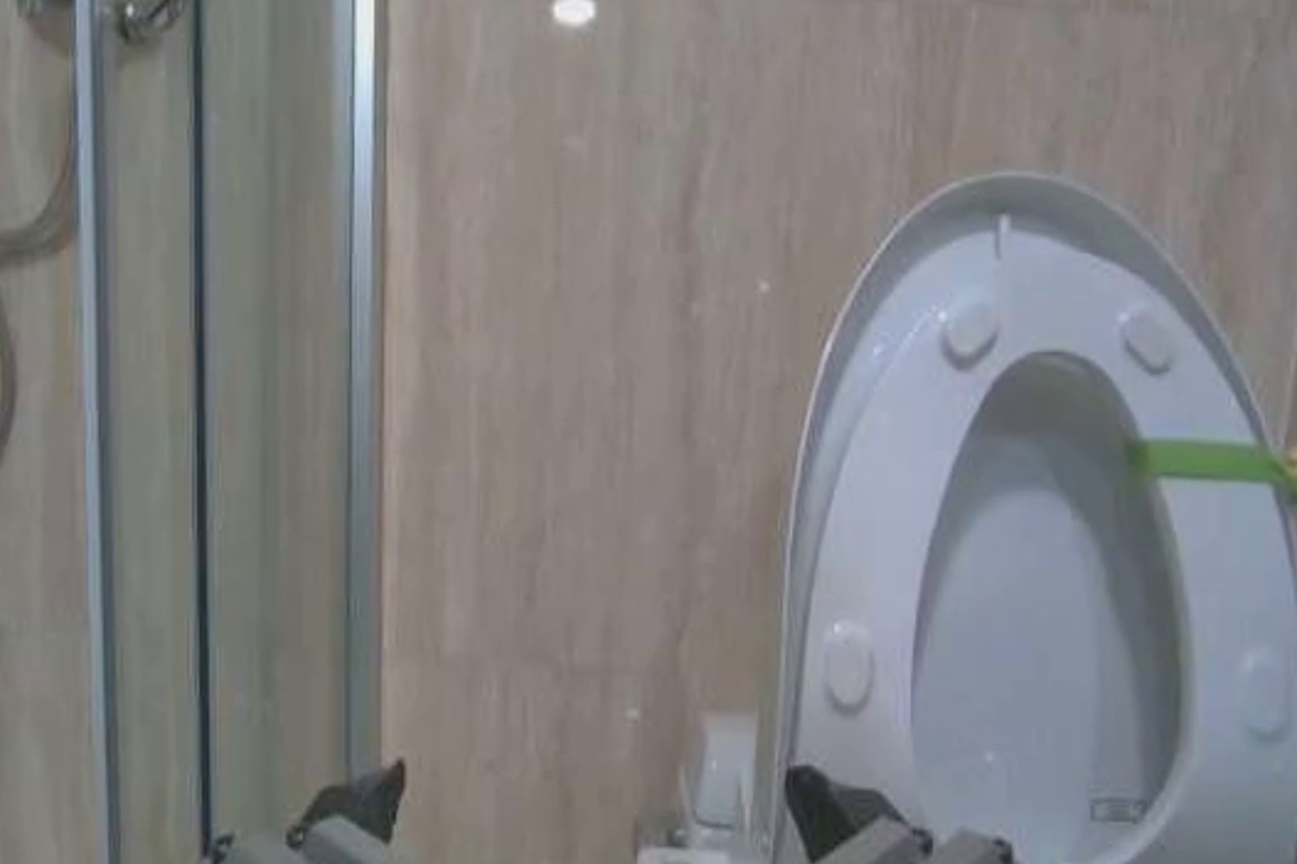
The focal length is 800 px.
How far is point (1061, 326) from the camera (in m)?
0.652
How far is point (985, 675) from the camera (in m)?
0.679
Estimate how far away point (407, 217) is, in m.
0.939
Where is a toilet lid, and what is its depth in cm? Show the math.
Position in the image: (1042, 651)
Endpoints: (789, 557), (1295, 590)
Apparent size = sqrt((1295 - 789)^2 + (590 - 557)^2) = 507 px
Real size ≈ 38.9 cm
Distance = focal length * real size / apparent size = 800 * 38.9 / 507 = 61.4 cm
